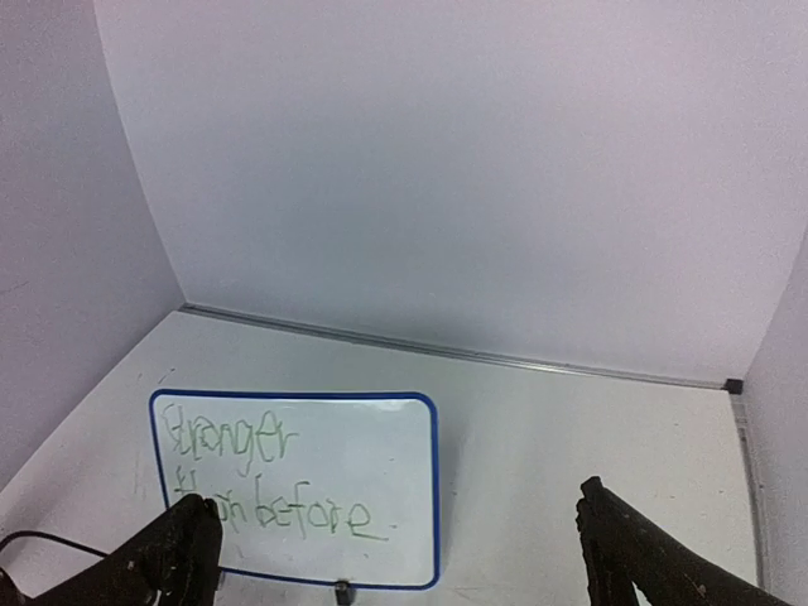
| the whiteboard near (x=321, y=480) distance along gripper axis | 21.2 cm |
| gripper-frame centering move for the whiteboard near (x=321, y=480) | 7.2 cm left / 23.6 cm down |
